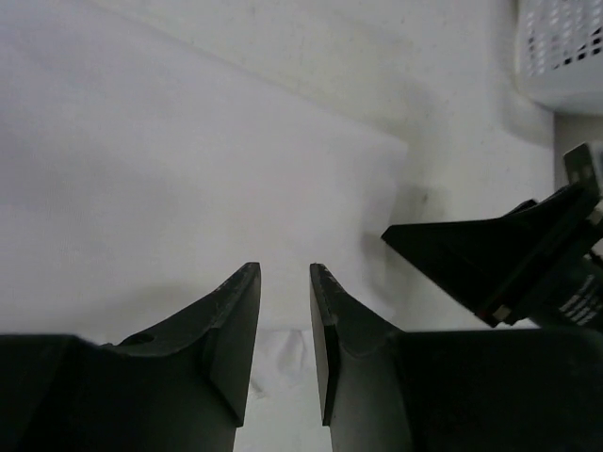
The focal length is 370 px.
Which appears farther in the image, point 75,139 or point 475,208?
point 475,208

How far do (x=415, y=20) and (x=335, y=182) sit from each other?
188 millimetres

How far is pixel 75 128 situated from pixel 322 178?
0.508 ft

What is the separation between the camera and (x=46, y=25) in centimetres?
15.9

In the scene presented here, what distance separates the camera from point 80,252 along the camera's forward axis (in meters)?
0.168

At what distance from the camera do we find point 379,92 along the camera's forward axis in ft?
0.991

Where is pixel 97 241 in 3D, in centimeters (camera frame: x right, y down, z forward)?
(-9.3, 0.5, 17.2)

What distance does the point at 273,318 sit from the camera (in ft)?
0.782

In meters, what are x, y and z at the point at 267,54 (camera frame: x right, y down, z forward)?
(-0.017, -0.112, 0.232)

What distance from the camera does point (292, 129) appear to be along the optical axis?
0.245m

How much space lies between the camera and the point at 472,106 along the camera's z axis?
0.406 meters

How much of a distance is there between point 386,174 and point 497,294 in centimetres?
13.1

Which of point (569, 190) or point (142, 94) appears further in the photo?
point (569, 190)

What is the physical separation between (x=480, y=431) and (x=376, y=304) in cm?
28.4

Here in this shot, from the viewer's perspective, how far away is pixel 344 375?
0.152 ft

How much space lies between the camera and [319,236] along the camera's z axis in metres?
0.262

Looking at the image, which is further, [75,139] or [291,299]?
[291,299]

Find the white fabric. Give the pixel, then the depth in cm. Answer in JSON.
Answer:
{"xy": [188, 169], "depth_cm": 20.0}
